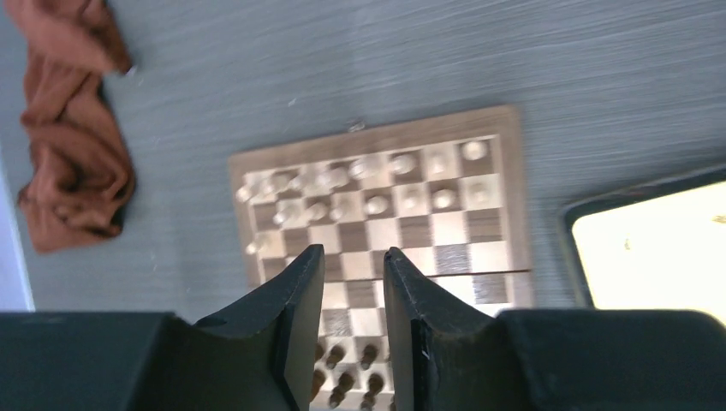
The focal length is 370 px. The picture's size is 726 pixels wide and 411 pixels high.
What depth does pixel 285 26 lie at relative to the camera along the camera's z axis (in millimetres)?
383

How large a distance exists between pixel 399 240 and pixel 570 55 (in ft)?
0.717

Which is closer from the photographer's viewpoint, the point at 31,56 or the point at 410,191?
the point at 410,191

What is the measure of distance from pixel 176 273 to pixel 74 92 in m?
0.260

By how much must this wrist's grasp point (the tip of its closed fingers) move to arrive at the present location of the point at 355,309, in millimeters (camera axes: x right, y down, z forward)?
(0, 82, 225)

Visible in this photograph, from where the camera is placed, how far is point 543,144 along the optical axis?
32.9cm

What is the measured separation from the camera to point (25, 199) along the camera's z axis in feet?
1.557

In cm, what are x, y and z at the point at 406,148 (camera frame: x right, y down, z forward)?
(4.4, -5.6, 33.9)

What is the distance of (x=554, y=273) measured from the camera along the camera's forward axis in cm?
34.0

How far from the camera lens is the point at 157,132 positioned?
1.463 ft

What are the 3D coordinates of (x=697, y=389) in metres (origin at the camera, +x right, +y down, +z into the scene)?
(0.027, 0.014, 0.030)

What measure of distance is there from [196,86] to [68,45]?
14.6cm

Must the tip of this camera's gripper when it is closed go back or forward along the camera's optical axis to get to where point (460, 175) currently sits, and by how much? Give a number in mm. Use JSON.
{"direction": "forward", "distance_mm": 179}

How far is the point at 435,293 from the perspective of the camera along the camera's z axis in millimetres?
94

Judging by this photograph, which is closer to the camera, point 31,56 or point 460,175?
point 460,175

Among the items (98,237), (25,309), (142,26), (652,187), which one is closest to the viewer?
(652,187)

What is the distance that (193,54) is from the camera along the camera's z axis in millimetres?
418

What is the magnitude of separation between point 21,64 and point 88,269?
29.0 centimetres

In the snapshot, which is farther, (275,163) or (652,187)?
(275,163)

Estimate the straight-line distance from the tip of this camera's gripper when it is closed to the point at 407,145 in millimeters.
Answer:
210

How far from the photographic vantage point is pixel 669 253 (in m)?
0.308

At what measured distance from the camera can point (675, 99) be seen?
297mm

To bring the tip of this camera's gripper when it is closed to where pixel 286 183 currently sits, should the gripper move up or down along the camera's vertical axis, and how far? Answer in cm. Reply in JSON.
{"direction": "up", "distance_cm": 4.5}

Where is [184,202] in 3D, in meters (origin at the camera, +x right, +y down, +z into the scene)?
(-0.211, -0.009, 0.448)

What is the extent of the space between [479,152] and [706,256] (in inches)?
7.98

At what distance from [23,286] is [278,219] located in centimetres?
46.7

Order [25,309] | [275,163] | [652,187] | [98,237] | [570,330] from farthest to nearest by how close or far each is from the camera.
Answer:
[25,309] > [98,237] > [275,163] > [652,187] > [570,330]
